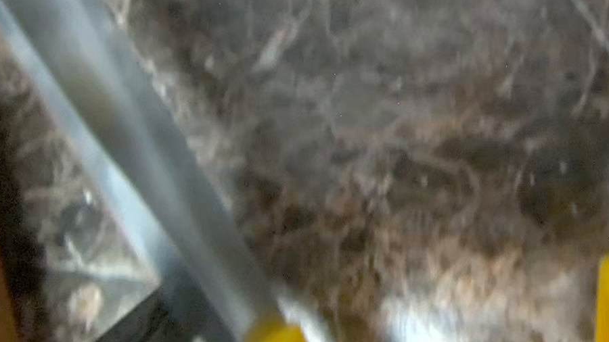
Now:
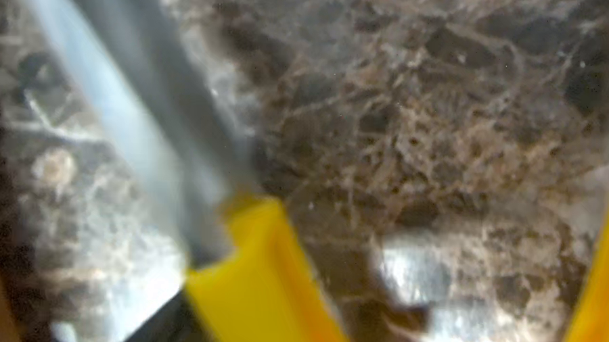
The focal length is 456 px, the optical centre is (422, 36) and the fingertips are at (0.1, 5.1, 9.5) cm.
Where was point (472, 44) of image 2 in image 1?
[432, 168]
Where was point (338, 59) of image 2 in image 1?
[318, 190]
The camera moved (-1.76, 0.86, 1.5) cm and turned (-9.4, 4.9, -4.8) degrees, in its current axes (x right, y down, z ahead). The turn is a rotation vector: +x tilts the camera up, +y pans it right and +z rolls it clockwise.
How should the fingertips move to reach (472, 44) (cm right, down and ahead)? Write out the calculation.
Match in image 1: (432, 168)
Lens distortion: small
Without the rotation = (432, 168) rotated by (9.4, -4.9, 4.8) degrees = (386, 89)
Parallax in x = 386 - 472 = -86 px
Pixels from centre = 386 - 422 = -36 px
Depth = (focal length * move right - pixels from centre * move ahead) / parallax = (456 * (-1.76) - (-36) * 1.5) / (-86) = (-802.56 - (-54)) / (-86) = -748.56 / (-86) = 8.7 cm
Right of the camera = (x - centre x) * depth / focal length = (472 - 422) * 8.7 / 456 = 1.0 cm
Down from the camera = (y - centre y) * depth / focal length = (44 - 36) * 8.7 / 456 = 0.2 cm
Offset = (right, down, depth) - fingertips = (1.0, 0.2, 8.7) - (0.1, 5.1, 9.5) = (0.9, -4.9, -0.8) cm
Between the fingers? no
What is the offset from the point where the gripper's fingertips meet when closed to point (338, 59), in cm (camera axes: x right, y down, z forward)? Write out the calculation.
Match in image 1: (318, 190)
Lens distortion: small
Without the rotation = (318, 190) rotated by (9.4, -4.9, 4.8) degrees = (272, 102)
Parallax in x = 272 - 338 = -66 px
Pixels from centre = 272 - 422 = -150 px
Depth = (focal length * move right - pixels from centre * move ahead) / parallax = (456 * (-1.76) - (-150) * 1.5) / (-66) = (-802.56 - (-225)) / (-66) = -577.56 / (-66) = 8.8 cm
Right of the camera = (x - centre x) * depth / focal length = (338 - 422) * 8.8 / 456 = -1.6 cm
Down from the camera = (y - centre y) * depth / focal length = (59 - 36) * 8.8 / 456 = 0.4 cm
Offset = (right, down, depth) - fingertips = (-1.6, 0.4, 8.8) - (0.1, 5.1, 9.5) = (-1.7, -4.7, -0.7) cm
Between the fingers? no
